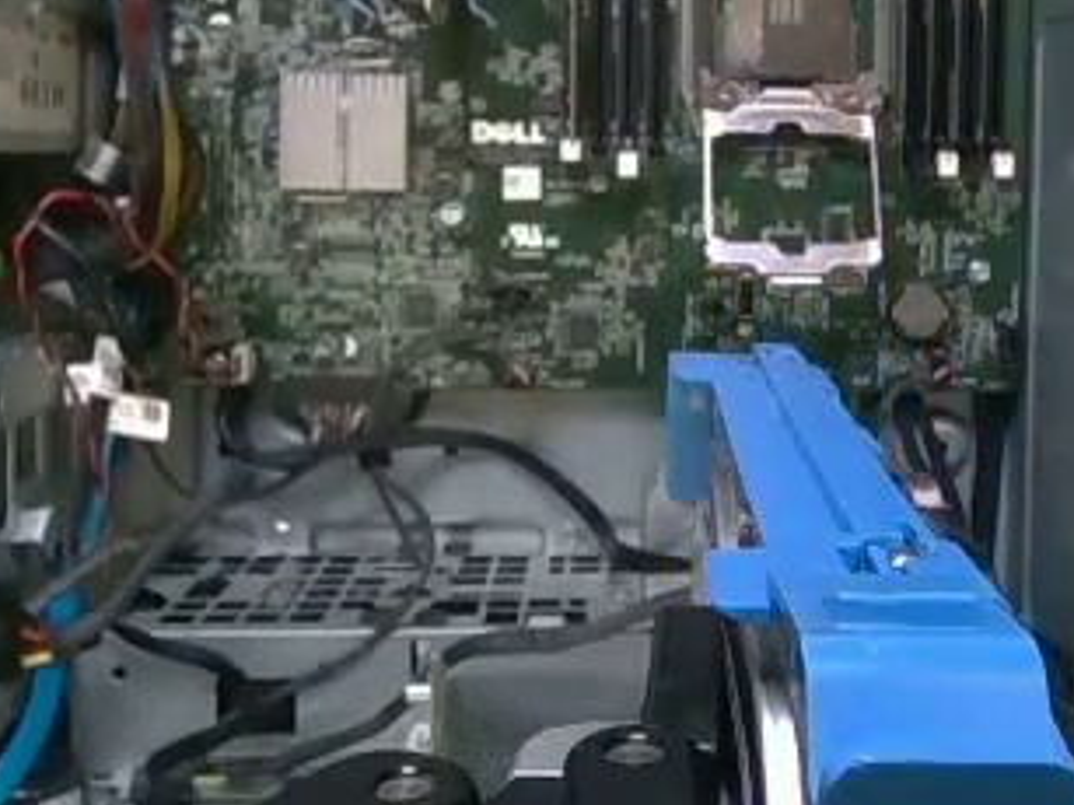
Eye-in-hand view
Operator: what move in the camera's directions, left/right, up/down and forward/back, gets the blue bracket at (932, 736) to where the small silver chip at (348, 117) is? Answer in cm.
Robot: left 14.5 centimeters; up 8.2 centimeters; forward 38.1 centimeters
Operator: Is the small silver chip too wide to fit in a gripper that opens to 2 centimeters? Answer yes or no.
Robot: yes
